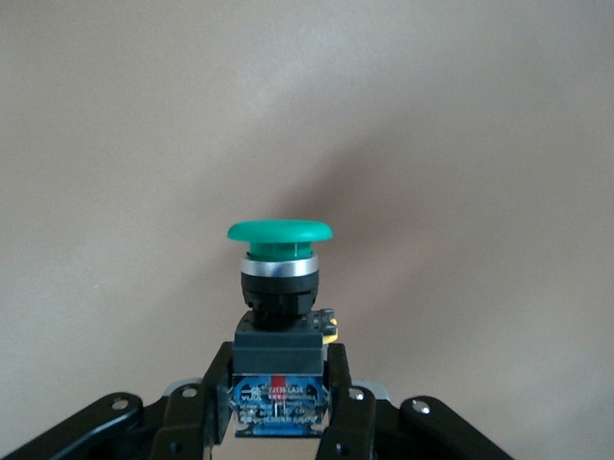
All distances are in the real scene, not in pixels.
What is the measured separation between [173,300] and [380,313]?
205 millimetres

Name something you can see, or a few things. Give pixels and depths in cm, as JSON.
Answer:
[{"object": "small green-capped push button", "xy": [278, 287], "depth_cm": 13.3}]

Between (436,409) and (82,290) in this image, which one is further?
(82,290)

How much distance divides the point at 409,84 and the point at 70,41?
27.2cm

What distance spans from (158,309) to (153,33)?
0.815 feet

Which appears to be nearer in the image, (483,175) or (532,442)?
(483,175)

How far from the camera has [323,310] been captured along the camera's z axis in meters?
0.16

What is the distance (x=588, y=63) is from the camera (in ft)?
0.94

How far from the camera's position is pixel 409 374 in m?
0.39

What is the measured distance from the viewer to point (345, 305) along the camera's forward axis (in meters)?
0.36

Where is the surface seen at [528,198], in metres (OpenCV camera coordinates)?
(0.191, -0.029, 0.323)

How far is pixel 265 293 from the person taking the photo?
13.4 centimetres

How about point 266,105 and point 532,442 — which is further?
point 532,442

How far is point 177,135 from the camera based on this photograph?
0.31 m

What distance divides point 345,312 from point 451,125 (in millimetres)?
196

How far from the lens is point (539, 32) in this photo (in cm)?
28.1

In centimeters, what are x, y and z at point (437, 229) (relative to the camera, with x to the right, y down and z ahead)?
(11.6, -0.2, 33.4)

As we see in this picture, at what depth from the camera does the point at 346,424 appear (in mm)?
100
